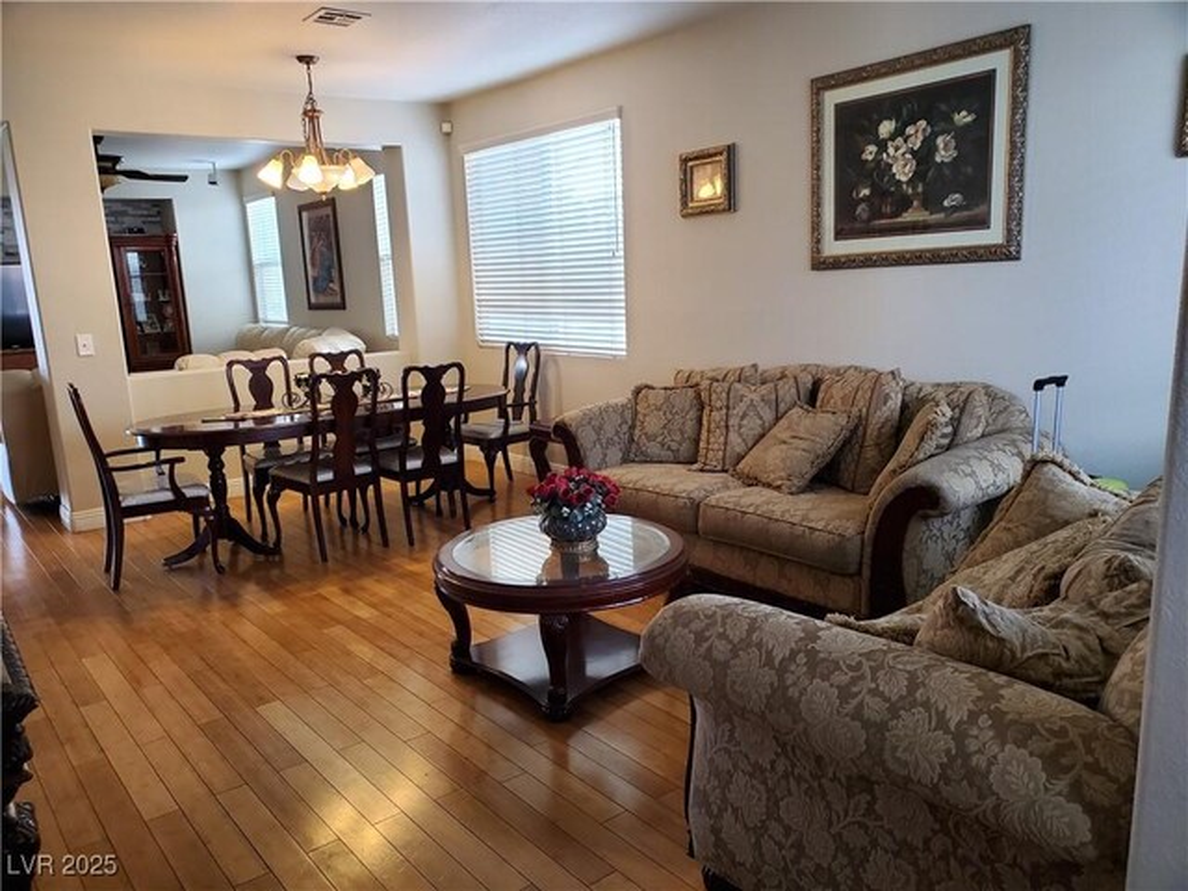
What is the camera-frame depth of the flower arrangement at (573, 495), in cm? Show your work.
Edges: (529, 496), (619, 488)
True span across the line of sight ≈ 30.1 cm
Span in the image = √((619 - 529)² + (496 - 488)²) = 90 px
Focal length ≈ 830 px
Depth = focal length · true span / span in the image = 830 · 30.1 / 90 = 277.6 cm
